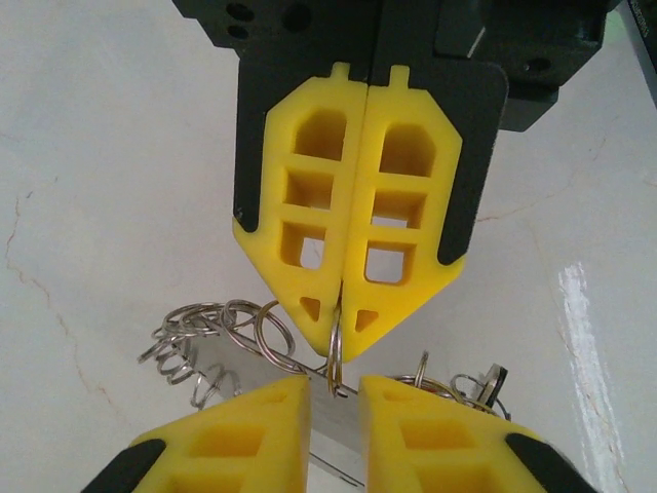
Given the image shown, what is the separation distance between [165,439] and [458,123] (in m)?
0.076

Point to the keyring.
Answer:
(335, 368)

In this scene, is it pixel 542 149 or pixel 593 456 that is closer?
pixel 593 456

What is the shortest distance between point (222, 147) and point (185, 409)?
0.642 feet

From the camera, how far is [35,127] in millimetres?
372

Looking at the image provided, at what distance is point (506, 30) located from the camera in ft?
0.296

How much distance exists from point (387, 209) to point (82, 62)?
452 millimetres

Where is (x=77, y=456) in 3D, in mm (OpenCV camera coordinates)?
(-142, 119, 226)

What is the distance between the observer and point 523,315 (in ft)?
0.738

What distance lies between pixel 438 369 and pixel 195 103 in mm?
294

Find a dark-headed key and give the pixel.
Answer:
[493,382]

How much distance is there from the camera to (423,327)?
230 millimetres

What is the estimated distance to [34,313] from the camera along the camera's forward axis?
27.6 cm

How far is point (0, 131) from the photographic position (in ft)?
1.239

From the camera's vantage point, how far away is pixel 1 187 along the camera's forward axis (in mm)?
341

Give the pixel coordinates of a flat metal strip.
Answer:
(246, 368)

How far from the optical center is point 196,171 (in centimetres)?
31.5

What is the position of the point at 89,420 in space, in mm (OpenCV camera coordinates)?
(-141, 103, 235)

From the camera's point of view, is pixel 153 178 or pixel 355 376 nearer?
pixel 355 376

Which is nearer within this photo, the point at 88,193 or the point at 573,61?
the point at 573,61
